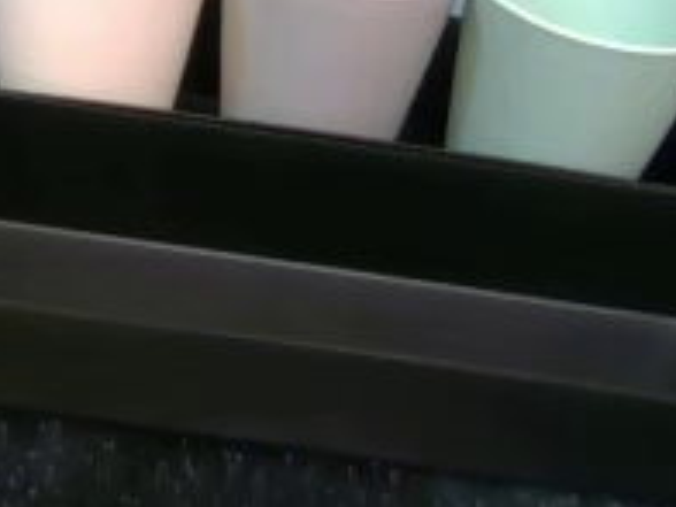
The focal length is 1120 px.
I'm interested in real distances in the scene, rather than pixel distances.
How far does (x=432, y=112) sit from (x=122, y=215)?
0.110m

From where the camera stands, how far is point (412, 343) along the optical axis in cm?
33.4

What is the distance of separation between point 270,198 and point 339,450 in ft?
0.271

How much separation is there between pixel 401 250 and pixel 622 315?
72 mm

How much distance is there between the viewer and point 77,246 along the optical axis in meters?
0.335

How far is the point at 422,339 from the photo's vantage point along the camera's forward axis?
0.336 meters

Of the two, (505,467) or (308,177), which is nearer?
(505,467)

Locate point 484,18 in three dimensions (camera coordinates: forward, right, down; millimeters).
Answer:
(327, 41, -68)

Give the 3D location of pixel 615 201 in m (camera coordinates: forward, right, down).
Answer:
(0.337, 0.078, -0.016)

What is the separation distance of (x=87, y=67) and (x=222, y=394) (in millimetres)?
113

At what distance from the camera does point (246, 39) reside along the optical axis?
1.087 feet

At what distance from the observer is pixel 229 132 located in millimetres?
320

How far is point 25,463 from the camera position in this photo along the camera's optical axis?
27.2 cm

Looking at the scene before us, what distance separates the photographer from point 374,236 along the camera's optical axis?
1.126ft

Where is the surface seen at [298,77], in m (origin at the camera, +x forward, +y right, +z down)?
(0.331, -0.012, -0.052)

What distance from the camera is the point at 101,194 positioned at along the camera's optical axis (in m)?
0.331

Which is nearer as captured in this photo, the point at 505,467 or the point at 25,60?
the point at 505,467

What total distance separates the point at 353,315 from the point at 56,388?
99 millimetres

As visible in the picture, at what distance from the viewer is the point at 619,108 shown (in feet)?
1.073

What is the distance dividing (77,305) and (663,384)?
0.170 m
